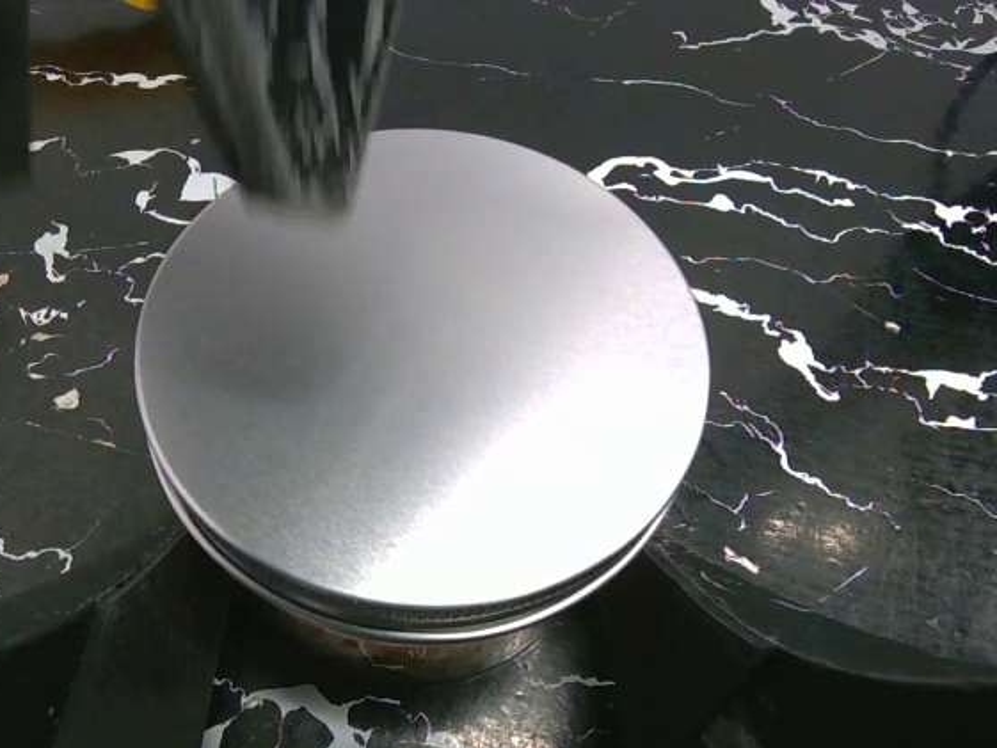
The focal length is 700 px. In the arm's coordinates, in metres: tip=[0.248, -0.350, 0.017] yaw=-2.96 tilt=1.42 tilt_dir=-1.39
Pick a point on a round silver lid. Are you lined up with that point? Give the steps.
Round silver lid: pixel (425, 400)
Spot straight below the gripper: (422, 522)
Gap right in the image ≈ 0.001 m
Gap up in the image ≈ -0.009 m, after correcting for the viewing angle (in raw pixels, the point is above the landing spot)
Image right, in the arm's axes = (cos(yaw), sin(yaw)) = (cos(-2.96), sin(-2.96)) = (-0.984, -0.181)
Image up, in the arm's axes = (-sin(yaw), cos(yaw)) = (0.181, -0.984)
Move = gap right × image right + gap up × image up = 0.001 × (-0.984, -0.181) + (-0.009) × (0.181, -0.984) = (-0.003, 0.009) m
Target = tip + move = (0.248, -0.350) + (-0.003, 0.009) = (0.245, -0.341) m
Distance to move = √((-0.003)² + 0.009²) = 0.009 m
Lined up (within 0.02 m)? 0.009 < 0.02, so yes
